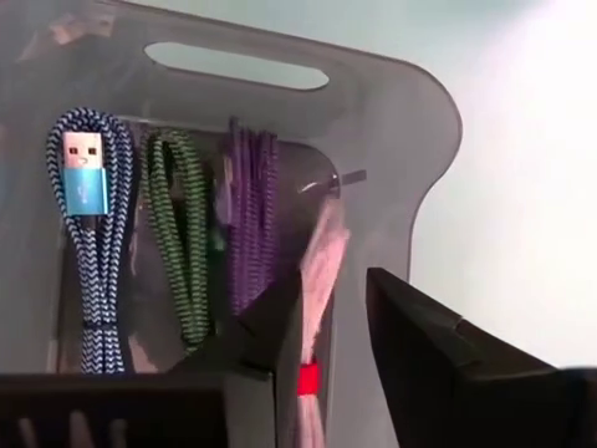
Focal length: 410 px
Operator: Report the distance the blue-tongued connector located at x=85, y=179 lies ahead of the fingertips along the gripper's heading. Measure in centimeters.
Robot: Roughly 4.7 centimeters.
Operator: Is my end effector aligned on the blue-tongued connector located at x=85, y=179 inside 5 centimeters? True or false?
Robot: False.
